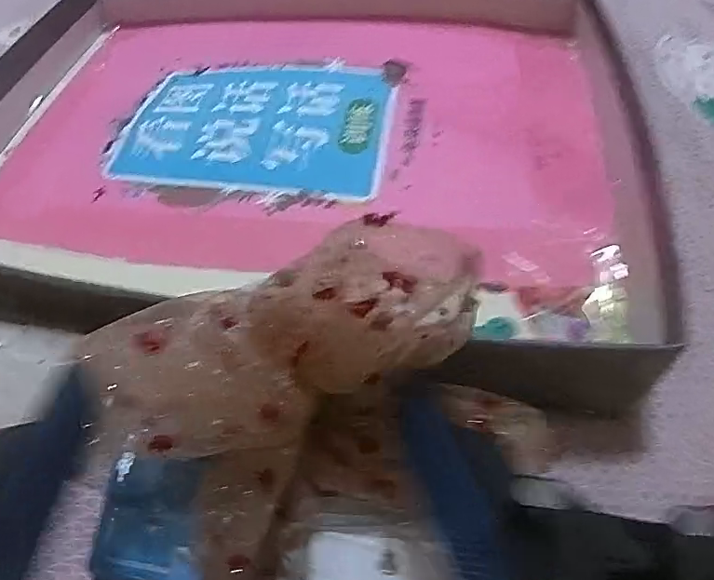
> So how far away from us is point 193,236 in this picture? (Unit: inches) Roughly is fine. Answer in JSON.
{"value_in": 8}
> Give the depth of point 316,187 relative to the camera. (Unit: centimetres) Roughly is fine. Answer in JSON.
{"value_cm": 22}
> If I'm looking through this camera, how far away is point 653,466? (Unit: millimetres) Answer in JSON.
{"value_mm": 148}
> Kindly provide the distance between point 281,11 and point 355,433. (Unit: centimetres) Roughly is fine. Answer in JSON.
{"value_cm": 26}
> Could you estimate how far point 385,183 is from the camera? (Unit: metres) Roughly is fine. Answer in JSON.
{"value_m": 0.22}
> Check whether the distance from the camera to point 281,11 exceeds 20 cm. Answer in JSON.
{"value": true}
